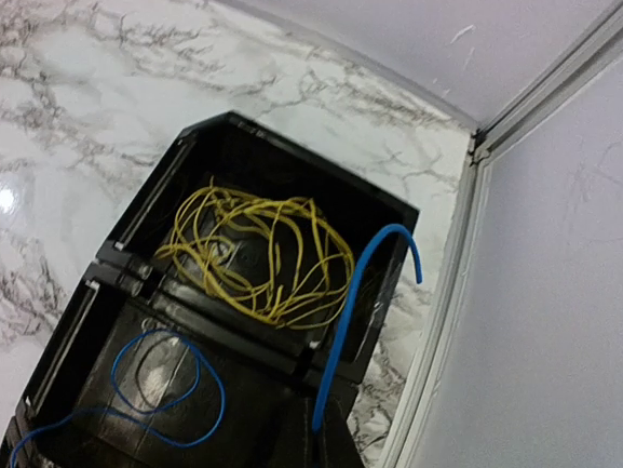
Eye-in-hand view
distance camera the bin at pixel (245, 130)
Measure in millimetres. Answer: 228
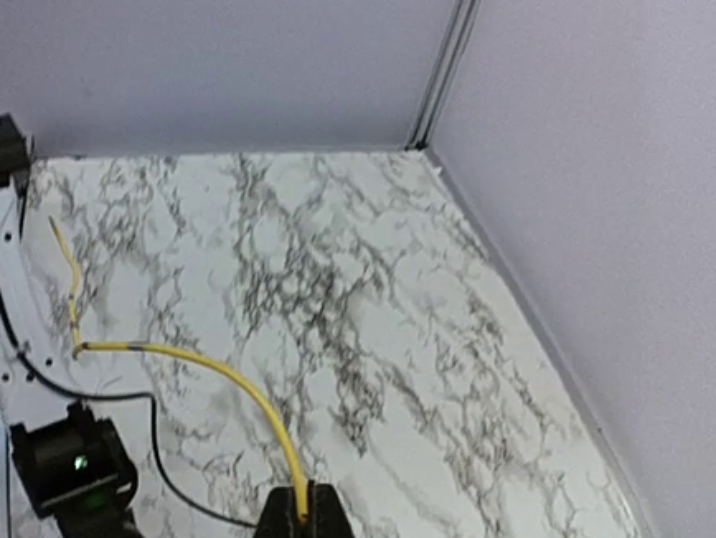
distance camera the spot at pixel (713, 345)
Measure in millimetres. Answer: 567
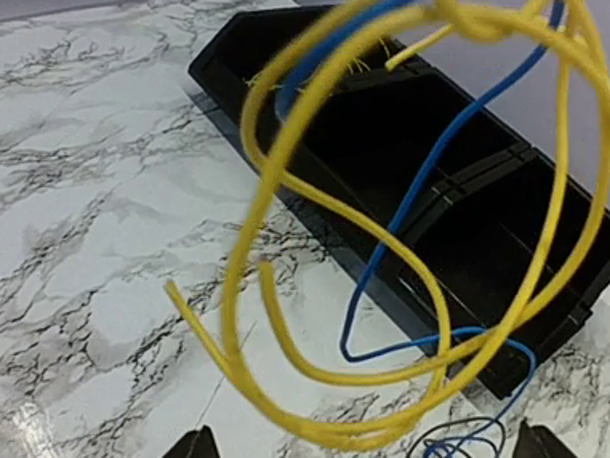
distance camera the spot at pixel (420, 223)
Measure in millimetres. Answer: 341
